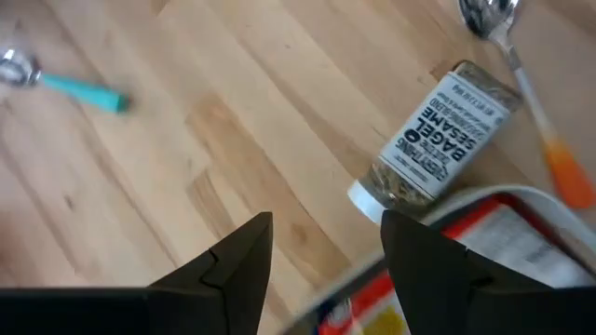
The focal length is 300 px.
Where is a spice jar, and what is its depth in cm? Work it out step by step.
Location: (436, 141)
Endpoints: (370, 218), (493, 78)
Apparent size = √((493 - 370)² + (218 - 78)²) = 186 px
Actual size ≈ 10.7 cm
Depth = focal length · actual size / apparent size = 300 · 10.7 / 186 = 17.3 cm
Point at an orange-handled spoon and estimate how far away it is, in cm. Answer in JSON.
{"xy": [528, 88], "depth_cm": 19.3}
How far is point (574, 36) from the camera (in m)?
0.187
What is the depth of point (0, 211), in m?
0.365
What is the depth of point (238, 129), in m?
0.261
